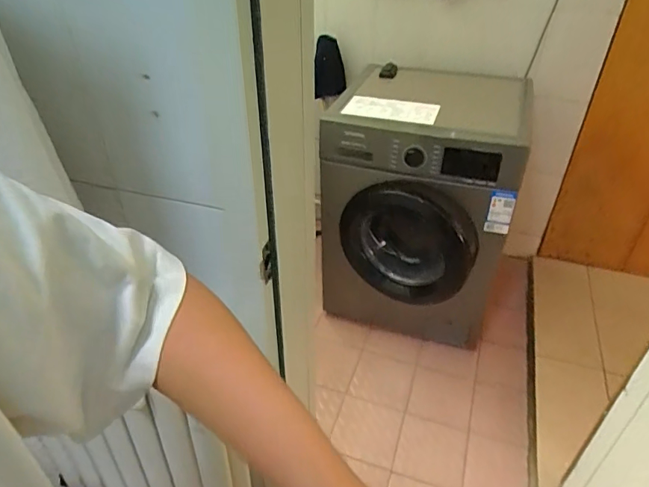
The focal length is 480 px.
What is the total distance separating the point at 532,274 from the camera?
2.18 metres

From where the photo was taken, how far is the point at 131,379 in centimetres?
31.6

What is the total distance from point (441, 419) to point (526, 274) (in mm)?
913

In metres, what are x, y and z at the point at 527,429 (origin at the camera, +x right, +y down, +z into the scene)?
(0.656, 0.599, 1.563)

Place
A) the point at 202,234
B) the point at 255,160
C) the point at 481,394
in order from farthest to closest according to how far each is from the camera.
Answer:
the point at 481,394
the point at 255,160
the point at 202,234

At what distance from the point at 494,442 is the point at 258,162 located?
4.283 feet

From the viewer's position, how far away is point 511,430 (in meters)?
1.56

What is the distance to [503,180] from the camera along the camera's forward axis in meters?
1.36

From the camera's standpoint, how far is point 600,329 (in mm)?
1924

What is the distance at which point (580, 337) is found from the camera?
188.7 centimetres

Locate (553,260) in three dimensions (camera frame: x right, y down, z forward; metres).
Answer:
(1.065, 0.078, 2.243)

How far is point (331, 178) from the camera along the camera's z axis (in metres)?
1.54

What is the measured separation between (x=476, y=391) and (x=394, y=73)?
3.931 feet

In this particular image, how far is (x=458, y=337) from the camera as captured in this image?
174.9cm

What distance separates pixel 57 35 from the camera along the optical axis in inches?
22.77

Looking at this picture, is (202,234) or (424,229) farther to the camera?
(424,229)

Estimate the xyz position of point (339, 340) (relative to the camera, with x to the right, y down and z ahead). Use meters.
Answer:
(0.057, 0.372, 1.831)

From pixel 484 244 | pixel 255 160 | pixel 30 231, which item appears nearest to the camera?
pixel 30 231

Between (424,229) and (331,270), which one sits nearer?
(424,229)

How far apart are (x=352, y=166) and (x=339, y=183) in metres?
0.09

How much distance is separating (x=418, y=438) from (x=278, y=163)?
1226 millimetres

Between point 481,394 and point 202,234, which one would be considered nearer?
point 202,234

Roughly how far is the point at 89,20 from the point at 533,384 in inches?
65.75
